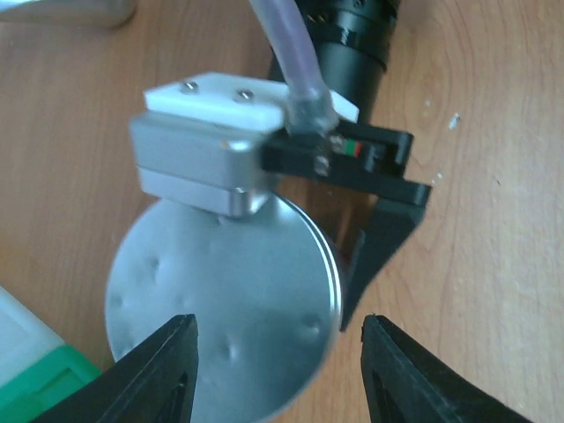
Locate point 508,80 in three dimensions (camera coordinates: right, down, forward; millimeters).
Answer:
(139, -81, 207)

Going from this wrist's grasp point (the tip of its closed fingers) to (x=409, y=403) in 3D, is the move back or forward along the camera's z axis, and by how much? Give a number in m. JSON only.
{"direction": "back", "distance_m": 0.033}

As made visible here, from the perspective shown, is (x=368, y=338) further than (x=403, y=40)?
No

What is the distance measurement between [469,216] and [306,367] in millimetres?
144

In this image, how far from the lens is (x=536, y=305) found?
0.182 meters

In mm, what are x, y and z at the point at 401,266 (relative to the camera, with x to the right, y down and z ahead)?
(72, 31, 201)

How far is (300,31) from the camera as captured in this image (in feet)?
0.282

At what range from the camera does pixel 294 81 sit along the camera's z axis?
91 millimetres

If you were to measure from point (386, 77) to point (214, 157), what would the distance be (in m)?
0.172

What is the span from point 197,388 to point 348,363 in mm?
111

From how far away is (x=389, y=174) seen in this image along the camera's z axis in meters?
0.144

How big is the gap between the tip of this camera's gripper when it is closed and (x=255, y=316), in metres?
0.018

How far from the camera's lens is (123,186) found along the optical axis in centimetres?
25.1

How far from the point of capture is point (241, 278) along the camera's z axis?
114 mm

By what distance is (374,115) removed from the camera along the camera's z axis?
22.1 centimetres

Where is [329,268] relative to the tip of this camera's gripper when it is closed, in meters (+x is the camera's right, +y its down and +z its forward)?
(0.015, -0.017, 0.014)

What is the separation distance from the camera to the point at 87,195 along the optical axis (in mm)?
256

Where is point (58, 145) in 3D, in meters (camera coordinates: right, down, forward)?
(-0.174, -0.053, 0.270)

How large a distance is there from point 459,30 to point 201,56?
17.8cm

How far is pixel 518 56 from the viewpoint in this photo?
0.208 m

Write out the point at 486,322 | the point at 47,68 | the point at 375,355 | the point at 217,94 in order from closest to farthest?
the point at 375,355 → the point at 217,94 → the point at 486,322 → the point at 47,68

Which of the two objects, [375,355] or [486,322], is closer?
[375,355]

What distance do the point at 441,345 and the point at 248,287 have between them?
13.4cm

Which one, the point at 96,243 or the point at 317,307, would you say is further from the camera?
the point at 96,243

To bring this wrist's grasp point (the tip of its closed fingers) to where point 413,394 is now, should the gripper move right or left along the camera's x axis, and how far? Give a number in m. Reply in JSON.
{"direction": "right", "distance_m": 0.023}

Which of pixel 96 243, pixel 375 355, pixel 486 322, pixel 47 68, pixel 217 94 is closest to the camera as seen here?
pixel 375 355

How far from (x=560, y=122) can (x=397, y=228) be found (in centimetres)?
14.1
